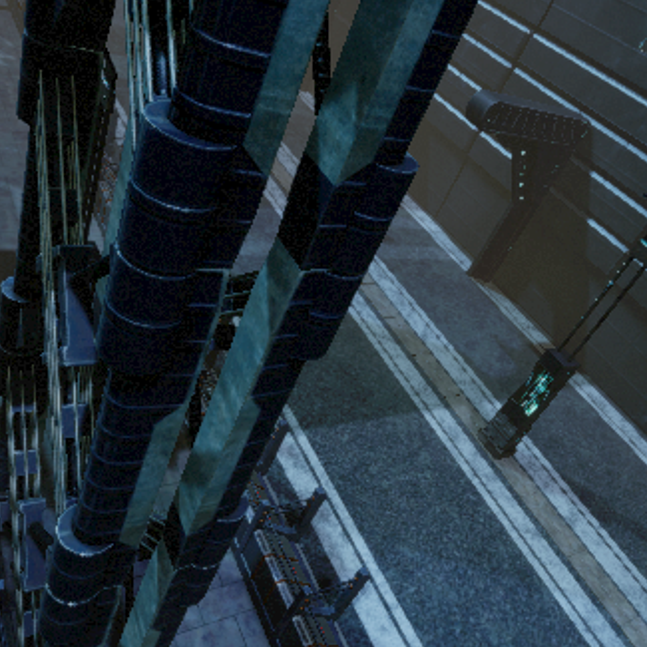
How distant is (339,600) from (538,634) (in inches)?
140

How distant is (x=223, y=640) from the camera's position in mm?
7849

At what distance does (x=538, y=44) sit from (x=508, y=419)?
10.4 meters

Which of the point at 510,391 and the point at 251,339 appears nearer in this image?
the point at 251,339

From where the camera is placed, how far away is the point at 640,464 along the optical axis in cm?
1406

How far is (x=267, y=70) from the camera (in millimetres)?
2480

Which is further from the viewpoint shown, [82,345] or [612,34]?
[612,34]

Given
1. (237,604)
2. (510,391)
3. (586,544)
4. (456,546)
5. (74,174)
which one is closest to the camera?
(74,174)

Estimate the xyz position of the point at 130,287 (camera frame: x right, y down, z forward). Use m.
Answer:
(-0.89, -0.17, 2.93)

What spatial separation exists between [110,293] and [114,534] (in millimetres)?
2037

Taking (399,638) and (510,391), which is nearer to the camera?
(399,638)

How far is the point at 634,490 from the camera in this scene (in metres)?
13.3

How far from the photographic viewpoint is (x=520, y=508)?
1164 centimetres

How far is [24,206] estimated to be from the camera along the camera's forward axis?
17.3 ft

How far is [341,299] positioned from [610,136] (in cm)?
1411

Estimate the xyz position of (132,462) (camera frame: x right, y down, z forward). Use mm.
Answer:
(-1154, 838, 3823)

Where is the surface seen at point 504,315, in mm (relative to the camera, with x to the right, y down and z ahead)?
(4826, -218, 17089)

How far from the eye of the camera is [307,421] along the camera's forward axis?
11.3 metres

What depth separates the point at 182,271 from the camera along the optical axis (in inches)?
114

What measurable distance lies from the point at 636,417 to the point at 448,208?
8.21 meters

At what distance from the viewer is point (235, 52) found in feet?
7.82

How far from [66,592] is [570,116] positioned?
14721mm

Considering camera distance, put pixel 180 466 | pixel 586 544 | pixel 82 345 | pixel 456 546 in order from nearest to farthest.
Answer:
pixel 82 345, pixel 180 466, pixel 456 546, pixel 586 544
